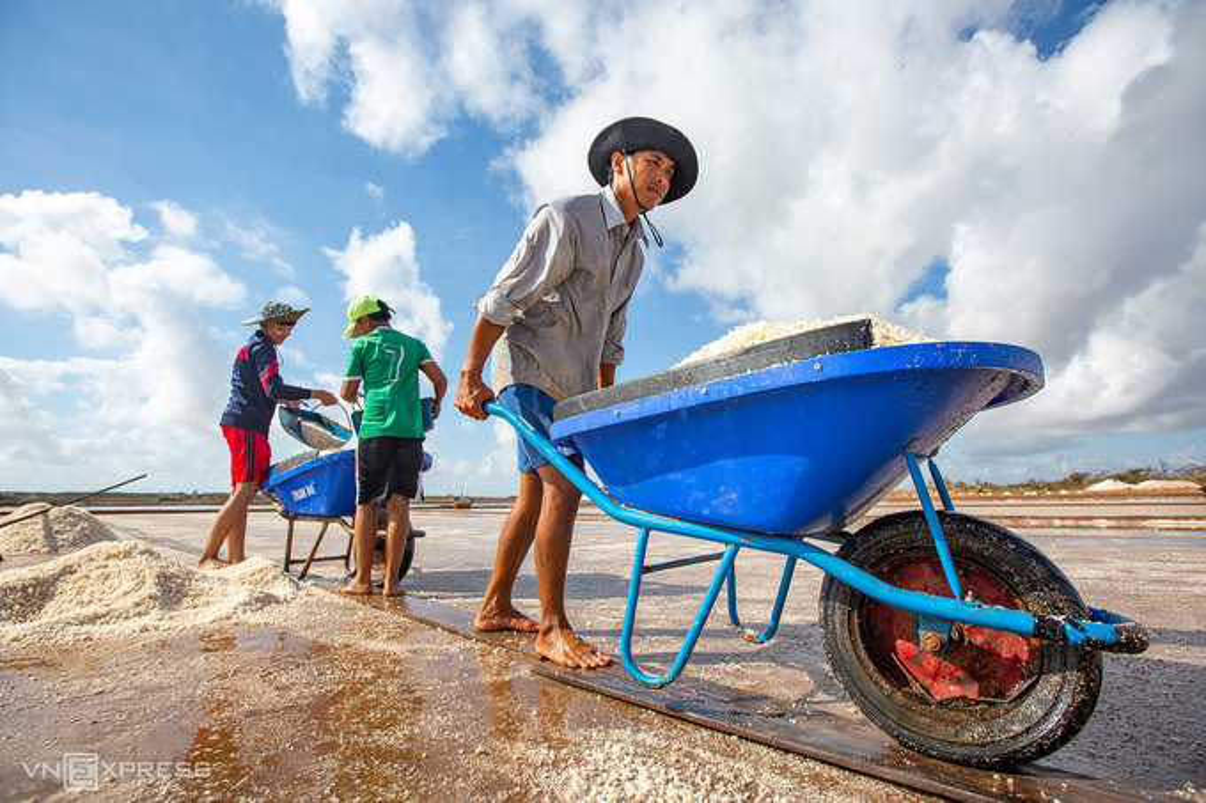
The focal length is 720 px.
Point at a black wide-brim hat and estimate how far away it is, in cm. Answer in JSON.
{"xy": [646, 140], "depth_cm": 227.8}
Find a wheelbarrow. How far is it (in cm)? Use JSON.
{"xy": [891, 576], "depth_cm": 150.8}
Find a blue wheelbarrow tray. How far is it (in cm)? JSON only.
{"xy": [793, 431], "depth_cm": 145.0}
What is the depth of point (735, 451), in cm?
154.0
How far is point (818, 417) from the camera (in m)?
1.413
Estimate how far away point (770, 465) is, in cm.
150.5
